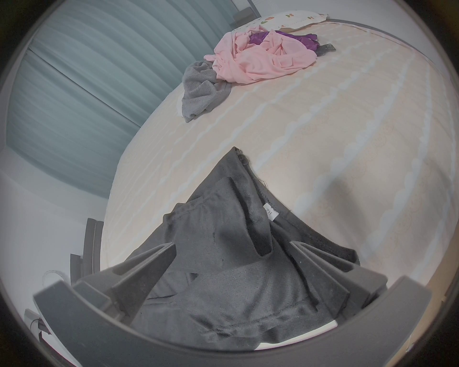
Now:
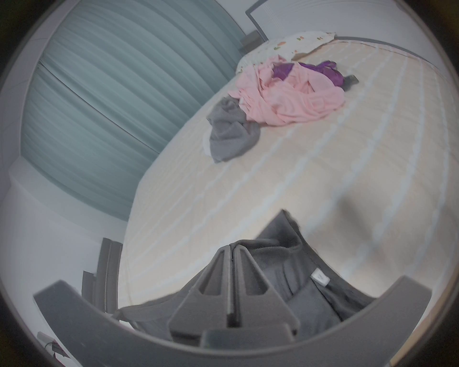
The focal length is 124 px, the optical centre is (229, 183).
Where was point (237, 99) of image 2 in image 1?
[211, 62]
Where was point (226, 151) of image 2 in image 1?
[195, 107]
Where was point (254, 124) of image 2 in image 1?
[226, 84]
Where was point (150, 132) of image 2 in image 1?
[133, 105]
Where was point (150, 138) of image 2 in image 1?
[132, 111]
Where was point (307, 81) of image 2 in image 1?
[280, 45]
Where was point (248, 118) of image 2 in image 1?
[218, 77]
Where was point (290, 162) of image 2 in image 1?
[250, 110]
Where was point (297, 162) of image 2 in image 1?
[256, 109]
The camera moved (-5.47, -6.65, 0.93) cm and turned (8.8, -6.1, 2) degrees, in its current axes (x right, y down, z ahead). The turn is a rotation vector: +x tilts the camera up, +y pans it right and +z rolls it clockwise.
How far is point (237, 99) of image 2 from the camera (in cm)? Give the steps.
Match in image 1: (211, 62)
Lens distortion: too large to triangulate
Estimated depth ≈ 32.3 cm
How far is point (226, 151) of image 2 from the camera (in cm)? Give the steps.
Match in image 1: (195, 107)
Lens distortion: too large to triangulate
Estimated depth ≈ 30.9 cm
